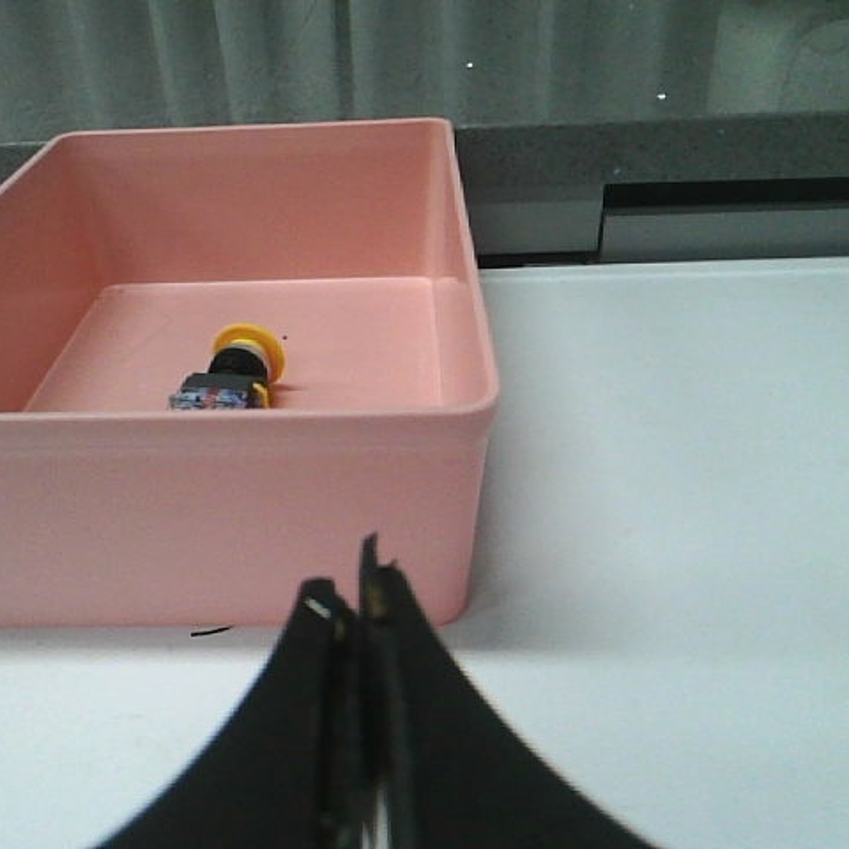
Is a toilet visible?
no

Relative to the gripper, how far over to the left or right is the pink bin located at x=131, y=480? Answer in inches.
left: 2.8 inches

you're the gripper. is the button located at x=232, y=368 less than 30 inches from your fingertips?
yes

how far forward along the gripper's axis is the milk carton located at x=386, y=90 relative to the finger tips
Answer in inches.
I can't tell, because I don't see any milk carton.

